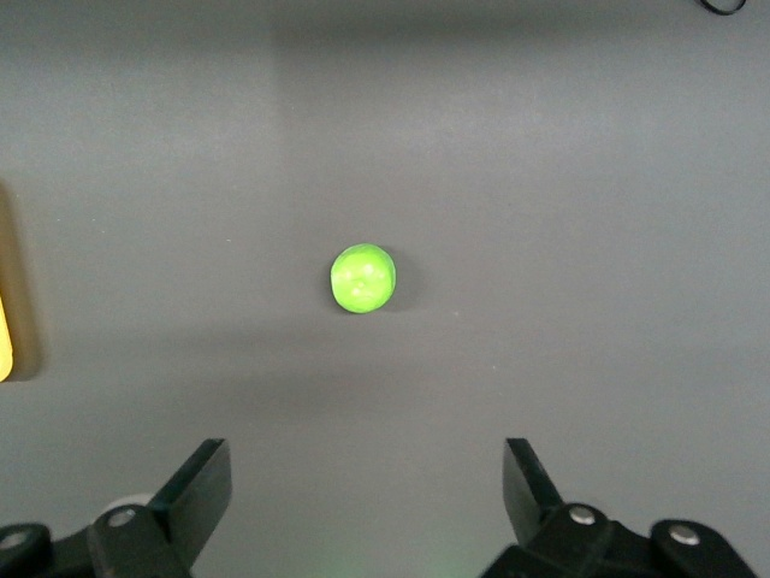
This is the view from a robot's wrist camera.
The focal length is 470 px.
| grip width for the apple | 7.1 centimeters. |
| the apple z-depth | 51.1 centimeters. |
